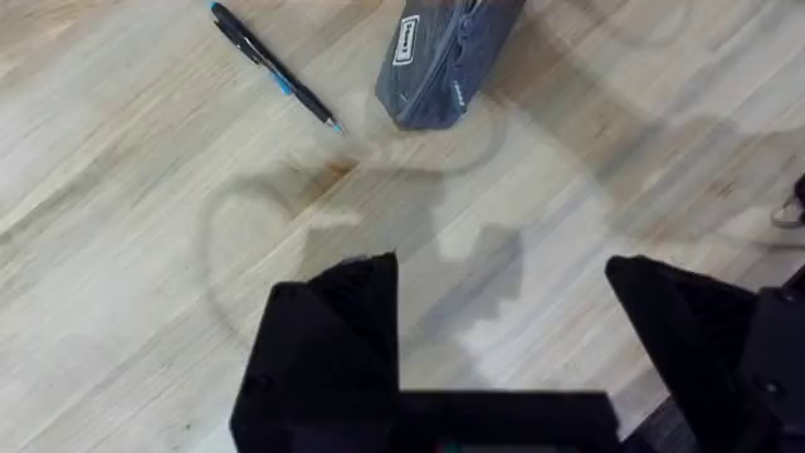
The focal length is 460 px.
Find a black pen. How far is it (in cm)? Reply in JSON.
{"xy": [233, 29], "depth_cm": 37.0}
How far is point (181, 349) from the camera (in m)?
0.379
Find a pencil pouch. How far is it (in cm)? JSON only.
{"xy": [450, 35], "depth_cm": 30.9}
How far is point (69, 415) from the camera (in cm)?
36.9
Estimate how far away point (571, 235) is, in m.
0.423
